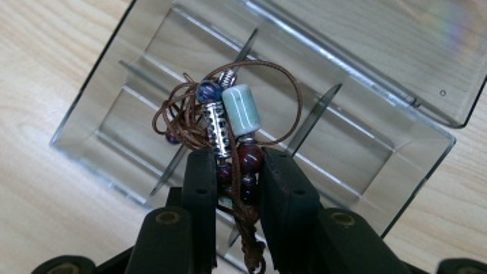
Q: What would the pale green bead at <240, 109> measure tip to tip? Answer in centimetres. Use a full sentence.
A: The longest side of the pale green bead at <240, 109> is approximately 1.6 centimetres.
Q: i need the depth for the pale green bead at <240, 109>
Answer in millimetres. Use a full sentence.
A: The camera sees the pale green bead at <240, 109> at a depth of 97 millimetres.
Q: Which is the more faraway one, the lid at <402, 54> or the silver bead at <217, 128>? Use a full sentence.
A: From the camera's viewpoint, the farther of the lid at <402, 54> and the silver bead at <217, 128> is the lid.
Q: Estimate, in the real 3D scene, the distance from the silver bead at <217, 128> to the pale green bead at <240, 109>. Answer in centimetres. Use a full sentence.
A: The vector from the silver bead at <217, 128> to the pale green bead at <240, 109> has a length of 1.0 centimetres.
